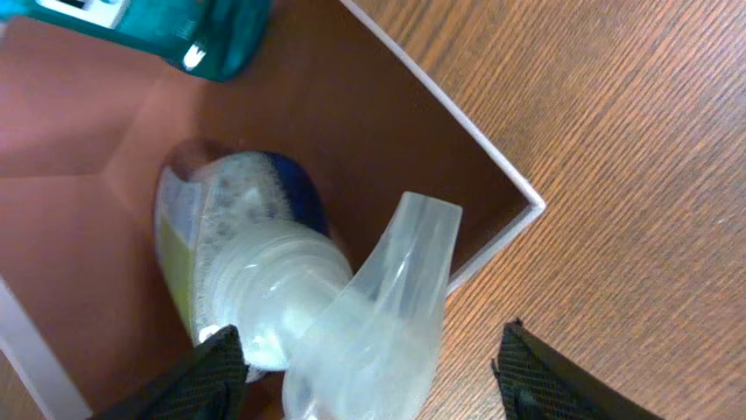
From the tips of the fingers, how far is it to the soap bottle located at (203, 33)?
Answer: The gap is 6.1 in.
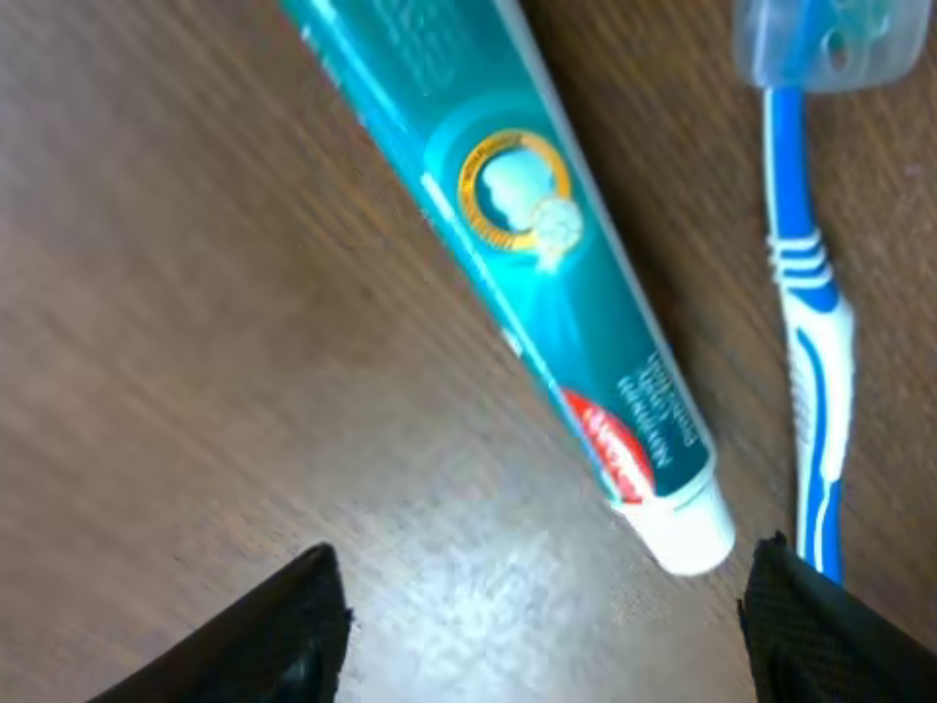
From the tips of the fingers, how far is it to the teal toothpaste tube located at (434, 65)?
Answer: The gap is 2.9 in.
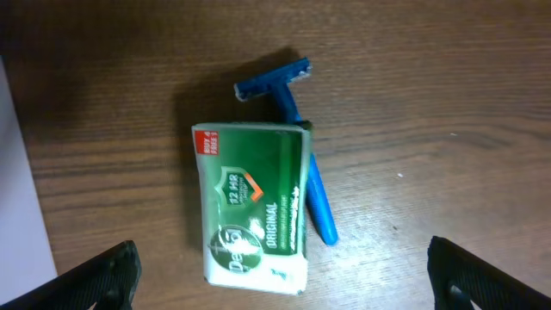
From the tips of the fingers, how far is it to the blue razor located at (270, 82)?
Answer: The gap is 3.6 in.
